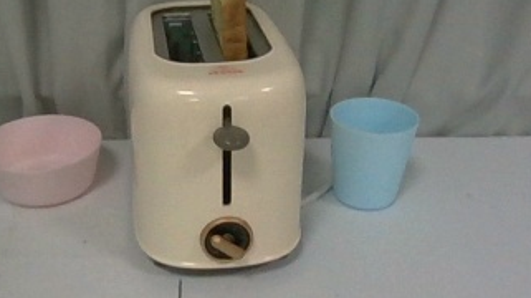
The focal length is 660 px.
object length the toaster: 0.18 m
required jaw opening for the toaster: 0.12 m
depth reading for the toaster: 0.45 m
